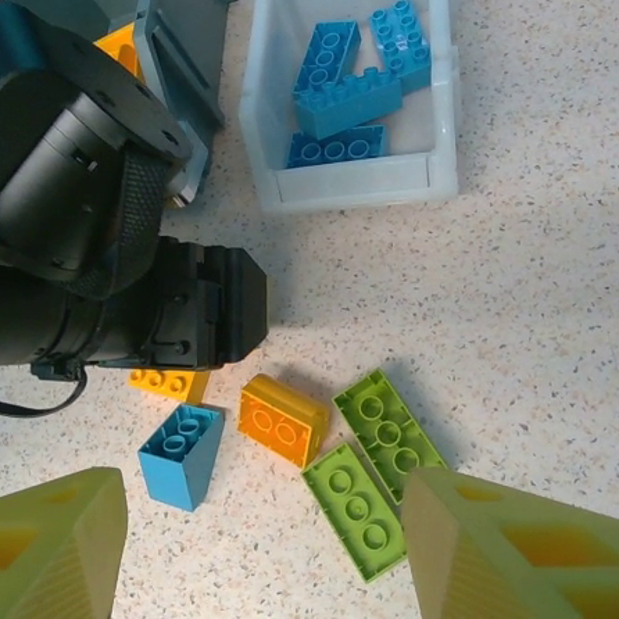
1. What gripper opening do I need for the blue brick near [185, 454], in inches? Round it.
2 in
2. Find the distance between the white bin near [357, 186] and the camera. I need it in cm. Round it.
32 cm
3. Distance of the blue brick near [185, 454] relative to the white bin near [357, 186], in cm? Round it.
19 cm
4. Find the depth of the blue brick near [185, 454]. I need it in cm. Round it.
32 cm
